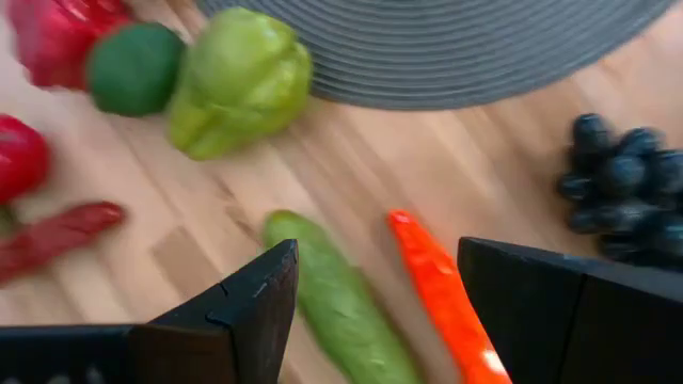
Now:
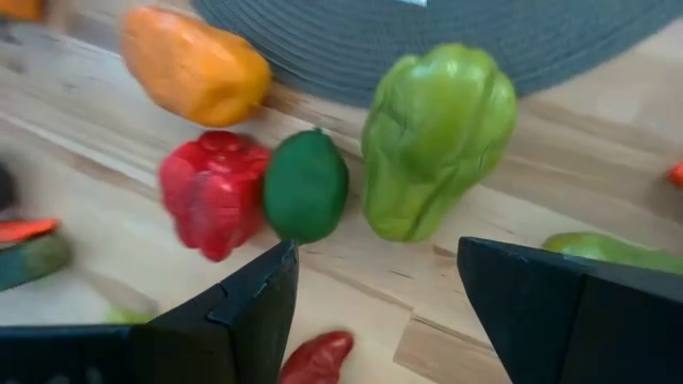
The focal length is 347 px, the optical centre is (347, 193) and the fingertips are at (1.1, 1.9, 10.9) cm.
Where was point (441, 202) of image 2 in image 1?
[219, 136]
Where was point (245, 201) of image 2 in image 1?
[73, 48]
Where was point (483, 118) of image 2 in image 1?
[262, 85]
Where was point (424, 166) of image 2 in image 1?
[202, 94]
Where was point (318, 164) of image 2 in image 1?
[149, 56]
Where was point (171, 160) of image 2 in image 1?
out of view
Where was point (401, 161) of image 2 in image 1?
[191, 82]
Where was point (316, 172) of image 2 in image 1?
[141, 60]
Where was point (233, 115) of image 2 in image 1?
out of view
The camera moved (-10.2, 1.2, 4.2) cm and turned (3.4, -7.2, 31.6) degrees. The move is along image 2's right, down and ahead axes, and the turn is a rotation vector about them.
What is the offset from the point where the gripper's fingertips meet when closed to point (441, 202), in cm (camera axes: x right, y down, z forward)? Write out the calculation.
Match in image 1: (219, 136)
Lens distortion: small
With the camera's turn undone = (219, 136) rotated by (-3.4, 7.2, -31.6) degrees = (260, 219)
Parallax in x = 260 − 441 = -181 px
Pixels from centre = 260 − 347 = -87 px
Depth = (focal length × move right − pixels from centre × move ahead) / parallax = (347 × (-10.2) − (-87) × 4.2) / (-181) = (-3539.4 − (-365.4)) / (-181) = -3174 / (-181) = 17.5 cm
Right of the camera = (x − centre x) × depth / focal length = (441 − 347) × 17.5 / 347 = 4.7 cm
Down from the camera = (y − centre y) × depth / focal length = (202 − 193) × 17.5 / 347 = 0.5 cm
Offset = (right, down, depth) − fingertips = (4.7, 0.5, 17.5) − (1.1, 1.9, 10.9) = (3.6, -1.4, 6.6) cm
Between the fingers? no
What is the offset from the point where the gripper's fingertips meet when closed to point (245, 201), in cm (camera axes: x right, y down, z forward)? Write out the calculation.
Match in image 1: (73, 48)
Lens distortion: small
With the camera's turn undone = (73, 48) rotated by (-3.4, 7.2, -31.6) degrees = (113, 219)
Parallax in x = 113 − 245 = -132 px
Pixels from centre = 113 − 347 = -234 px
Depth = (focal length × move right − pixels from centre × move ahead) / parallax = (347 × (-10.2) − (-234) × 4.2) / (-132) = (-3539.4 − (-982.8)) / (-132) = -2556.6 / (-132) = 19.4 cm
Right of the camera = (x − centre x) × depth / focal length = (245 − 347) × 19.4 / 347 = -5.7 cm
Down from the camera = (y − centre y) × depth / focal length = (201 − 193) × 19.4 / 347 = 0.4 cm
Offset = (right, down, depth) − fingertips = (-5.7, 0.4, 19.4) − (1.1, 1.9, 10.9) = (-6.8, -1.5, 8.5) cm
Between the fingers? no
